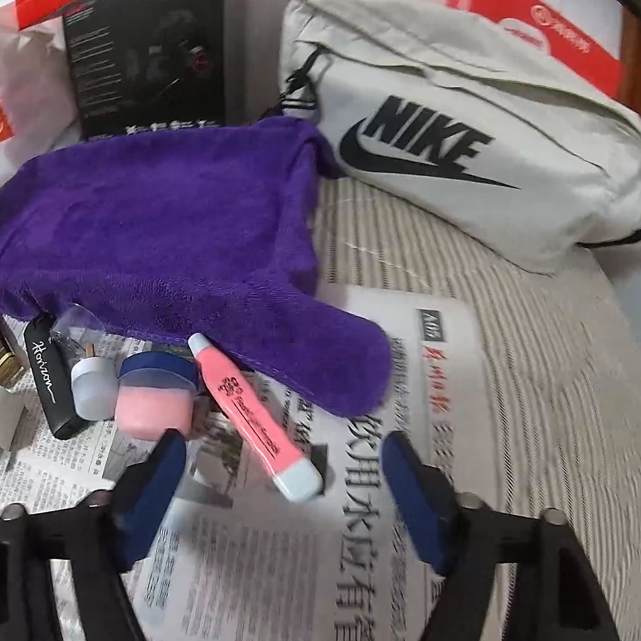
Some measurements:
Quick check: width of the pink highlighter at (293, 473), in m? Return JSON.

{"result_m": 0.014}

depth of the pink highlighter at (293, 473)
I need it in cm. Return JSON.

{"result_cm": 11.6}

